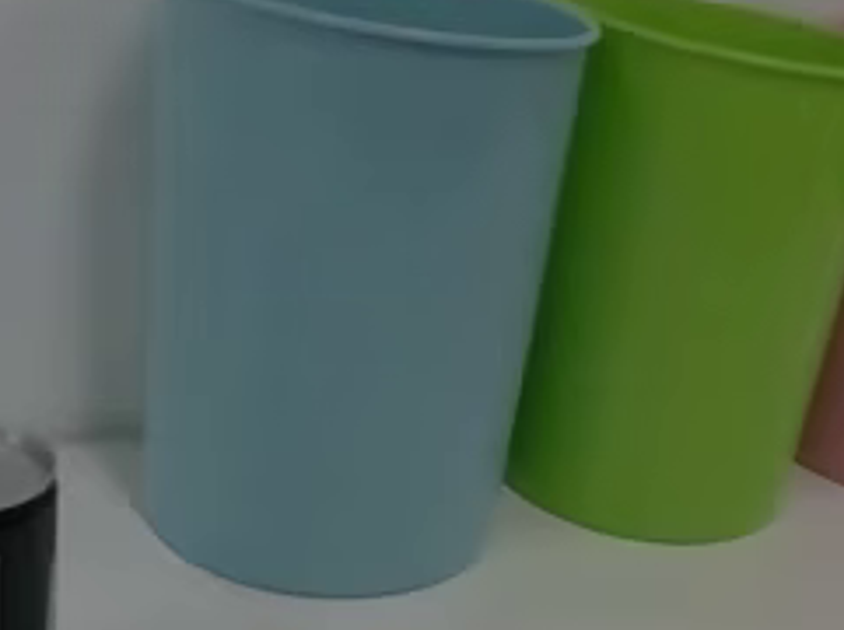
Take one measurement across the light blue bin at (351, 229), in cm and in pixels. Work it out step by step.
Actual size ≈ 14.5 cm
Edges: (153, 246), (533, 310)
Apparent size = √((533 − 153)² + (310 − 246)²) = 385 px
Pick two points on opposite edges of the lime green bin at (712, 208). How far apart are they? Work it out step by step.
Actual size ≈ 26.6 cm
Edges: (633, 537), (738, 8)
Apparent size = √((738 − 633)² + (537 − 8)²) = 539 px
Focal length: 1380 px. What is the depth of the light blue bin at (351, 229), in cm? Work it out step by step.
Distance = focal length × actual size ÷ apparent size = 1380 × 14.5 ÷ 385 = 52.0 cm
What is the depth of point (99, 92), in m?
0.559
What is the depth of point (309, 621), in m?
0.528
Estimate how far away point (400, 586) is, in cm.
55.6
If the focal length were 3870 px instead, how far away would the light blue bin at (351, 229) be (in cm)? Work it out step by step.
Distance = focal length × actual size ÷ apparent size = 3870 × 14.5 ÷ 385 = 145.8 cm
